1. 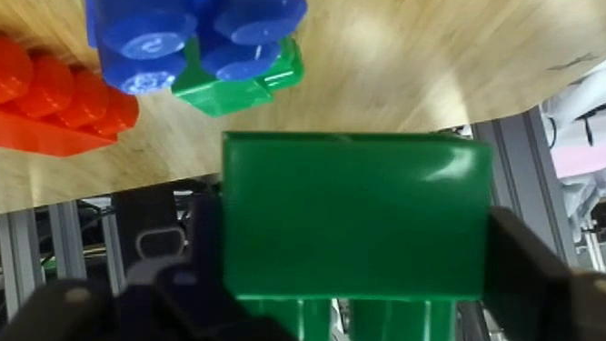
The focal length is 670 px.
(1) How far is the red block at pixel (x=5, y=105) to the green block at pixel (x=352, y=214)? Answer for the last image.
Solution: A straight line from the red block at pixel (x=5, y=105) to the green block at pixel (x=352, y=214) would be 8.0 inches long.
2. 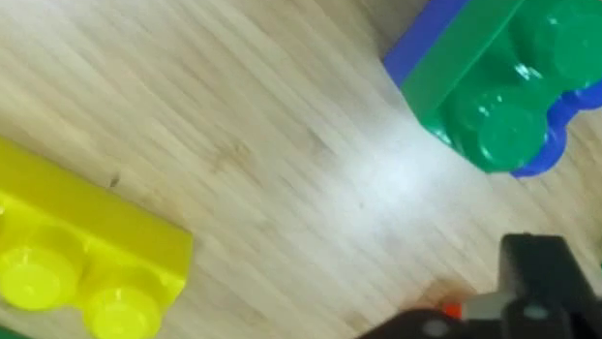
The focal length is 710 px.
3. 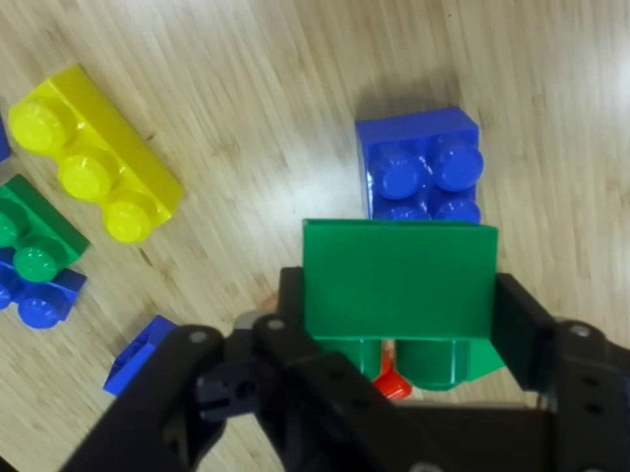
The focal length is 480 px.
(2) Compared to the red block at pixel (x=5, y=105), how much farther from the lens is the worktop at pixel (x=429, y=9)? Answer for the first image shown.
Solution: The additional distance from the camera to the worktop at pixel (x=429, y=9), beyond the red block at pixel (x=5, y=105), is 3.0 inches.
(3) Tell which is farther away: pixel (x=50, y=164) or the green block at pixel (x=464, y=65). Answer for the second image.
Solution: As for pixel (x=50, y=164) and the green block at pixel (x=464, y=65), the farther away is pixel (x=50, y=164).
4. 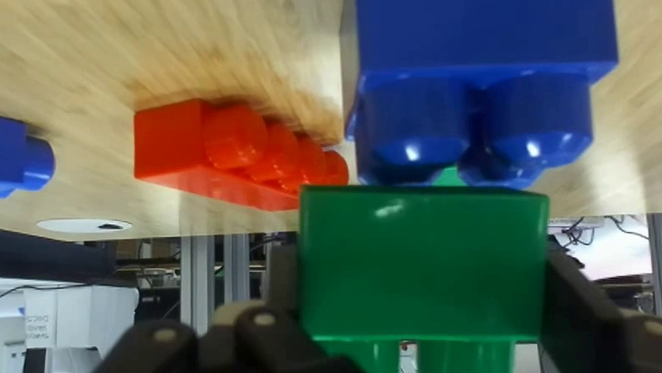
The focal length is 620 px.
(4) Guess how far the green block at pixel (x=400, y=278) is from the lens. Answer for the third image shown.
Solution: The green block at pixel (x=400, y=278) is at a depth of 5.9 inches.
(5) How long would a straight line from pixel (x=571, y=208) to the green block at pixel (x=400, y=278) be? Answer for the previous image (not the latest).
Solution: As the crow flies, pixel (x=571, y=208) to the green block at pixel (x=400, y=278) is 9.4 inches.
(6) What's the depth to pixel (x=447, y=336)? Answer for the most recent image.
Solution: From where the picture was taken, pixel (x=447, y=336) is about 6.0 inches away.
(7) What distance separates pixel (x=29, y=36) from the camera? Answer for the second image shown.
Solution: The camera is separated from pixel (x=29, y=36) by 11.1 inches.
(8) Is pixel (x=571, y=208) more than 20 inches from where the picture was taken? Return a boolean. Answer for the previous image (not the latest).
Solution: False
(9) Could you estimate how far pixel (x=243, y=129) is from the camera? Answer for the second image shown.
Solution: The depth of pixel (x=243, y=129) is 11.8 inches.
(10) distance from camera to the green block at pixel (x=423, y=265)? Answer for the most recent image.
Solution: The green block at pixel (x=423, y=265) is at a depth of 6.0 inches.
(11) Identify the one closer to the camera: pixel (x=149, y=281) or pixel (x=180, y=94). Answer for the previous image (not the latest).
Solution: Out of pixel (x=149, y=281) and pixel (x=180, y=94), closest to the camera is pixel (x=180, y=94).
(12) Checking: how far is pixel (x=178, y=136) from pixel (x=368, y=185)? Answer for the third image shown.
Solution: As the crow flies, pixel (x=178, y=136) to pixel (x=368, y=185) is 4.9 inches.
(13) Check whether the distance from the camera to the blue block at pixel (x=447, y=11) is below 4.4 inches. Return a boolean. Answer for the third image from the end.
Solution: False
